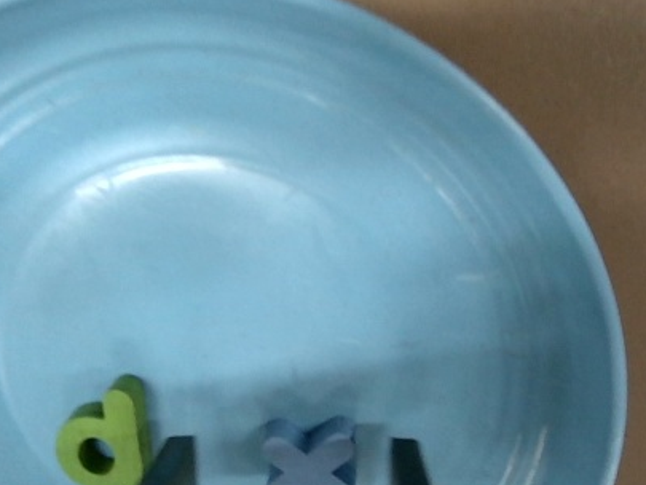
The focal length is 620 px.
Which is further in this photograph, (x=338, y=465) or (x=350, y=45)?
(x=338, y=465)

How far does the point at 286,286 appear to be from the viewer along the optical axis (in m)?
0.156

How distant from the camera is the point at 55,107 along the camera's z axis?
14.4 centimetres

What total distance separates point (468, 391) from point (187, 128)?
0.315 feet

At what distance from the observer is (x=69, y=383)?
0.169 metres

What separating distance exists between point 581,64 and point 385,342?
0.080 metres

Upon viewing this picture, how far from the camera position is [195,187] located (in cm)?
15.0

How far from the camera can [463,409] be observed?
6.32 inches

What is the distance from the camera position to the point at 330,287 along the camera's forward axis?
0.155 meters

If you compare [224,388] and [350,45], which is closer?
[350,45]

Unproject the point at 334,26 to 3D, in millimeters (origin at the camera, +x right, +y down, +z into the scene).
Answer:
(2, -41, 117)

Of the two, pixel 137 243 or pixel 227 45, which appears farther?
pixel 137 243

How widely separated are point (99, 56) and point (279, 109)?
0.134ft

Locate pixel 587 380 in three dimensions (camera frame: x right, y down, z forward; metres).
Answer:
(0.059, 0.031, 0.136)

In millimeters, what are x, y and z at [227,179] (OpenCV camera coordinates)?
(-23, -15, 149)

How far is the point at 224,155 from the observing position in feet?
0.483

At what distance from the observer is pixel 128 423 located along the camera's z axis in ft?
0.528

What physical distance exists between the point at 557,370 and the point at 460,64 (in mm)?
74

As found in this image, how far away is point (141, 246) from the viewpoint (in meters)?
0.156

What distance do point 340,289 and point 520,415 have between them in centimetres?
5.5

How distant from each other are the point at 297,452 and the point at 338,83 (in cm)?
9.3
